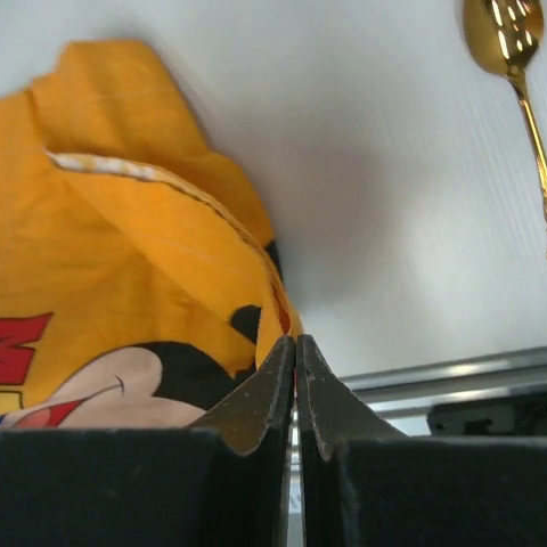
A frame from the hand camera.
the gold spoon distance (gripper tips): 230 mm
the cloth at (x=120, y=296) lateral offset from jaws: Left 170 mm
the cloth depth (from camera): 417 mm
